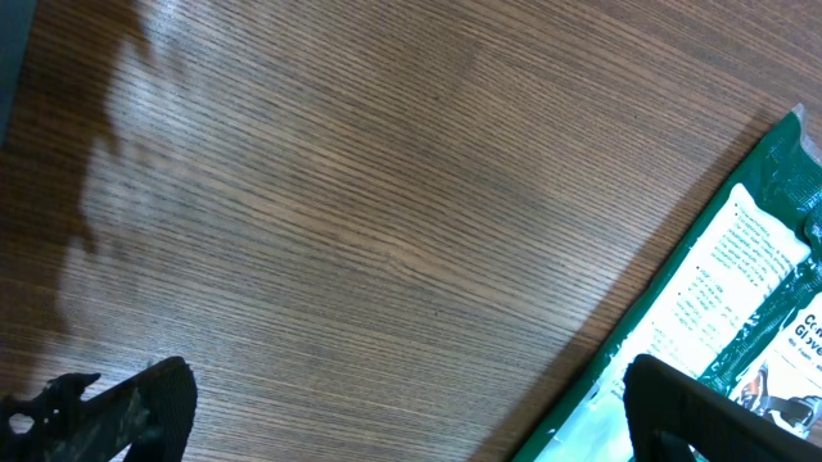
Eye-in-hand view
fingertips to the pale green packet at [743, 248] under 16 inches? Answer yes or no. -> yes
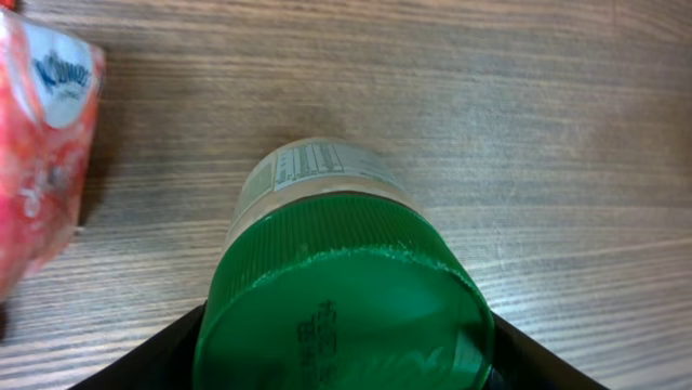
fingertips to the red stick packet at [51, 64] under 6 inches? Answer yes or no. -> yes
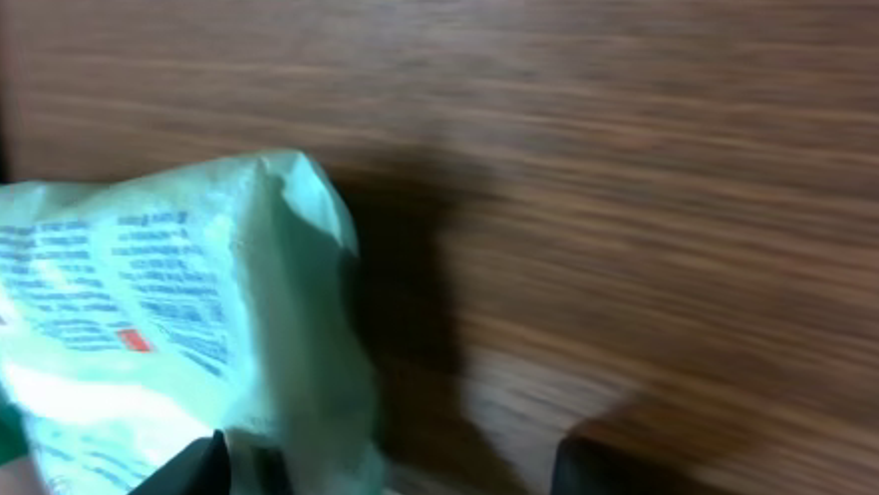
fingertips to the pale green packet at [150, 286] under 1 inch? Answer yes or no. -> no
